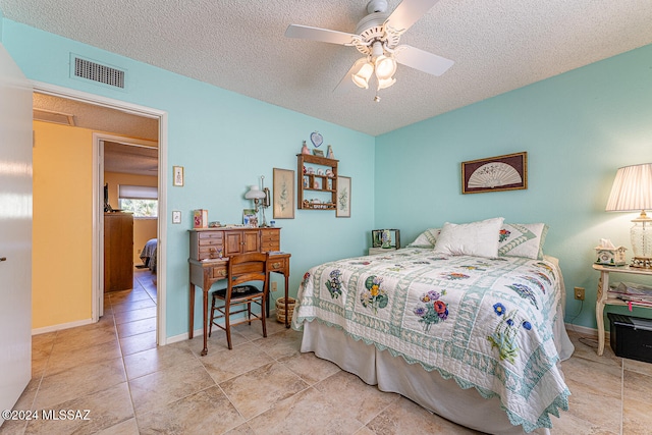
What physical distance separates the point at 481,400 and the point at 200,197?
2708mm

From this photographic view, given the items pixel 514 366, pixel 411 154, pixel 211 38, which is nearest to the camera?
pixel 514 366

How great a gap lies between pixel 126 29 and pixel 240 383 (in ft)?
8.73

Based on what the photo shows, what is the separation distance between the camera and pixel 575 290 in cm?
262

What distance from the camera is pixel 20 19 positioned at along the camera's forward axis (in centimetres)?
185

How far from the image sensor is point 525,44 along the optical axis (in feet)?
7.05

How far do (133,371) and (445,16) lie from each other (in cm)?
340

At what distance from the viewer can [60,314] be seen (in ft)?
9.30

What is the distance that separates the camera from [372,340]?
1780 millimetres

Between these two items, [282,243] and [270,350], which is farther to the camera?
[282,243]

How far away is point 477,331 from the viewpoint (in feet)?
4.48

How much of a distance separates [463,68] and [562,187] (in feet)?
5.15

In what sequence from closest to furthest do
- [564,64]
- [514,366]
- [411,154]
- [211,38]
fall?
1. [514,366]
2. [211,38]
3. [564,64]
4. [411,154]

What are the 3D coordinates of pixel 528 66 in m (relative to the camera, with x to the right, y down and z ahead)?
(1.88, -1.40, 2.49)

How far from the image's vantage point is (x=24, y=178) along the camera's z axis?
5.66 ft

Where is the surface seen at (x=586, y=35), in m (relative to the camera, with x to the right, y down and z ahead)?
(2.01, -1.41, 2.07)

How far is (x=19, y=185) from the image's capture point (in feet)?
5.40

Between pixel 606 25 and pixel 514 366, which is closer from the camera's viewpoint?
pixel 514 366

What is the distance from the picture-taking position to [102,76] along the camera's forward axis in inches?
85.7

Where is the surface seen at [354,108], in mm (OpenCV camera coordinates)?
(349, -1358, 3346)

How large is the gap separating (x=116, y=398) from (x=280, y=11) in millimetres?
2733

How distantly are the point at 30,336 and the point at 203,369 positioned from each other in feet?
3.73

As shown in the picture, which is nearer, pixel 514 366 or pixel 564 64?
pixel 514 366
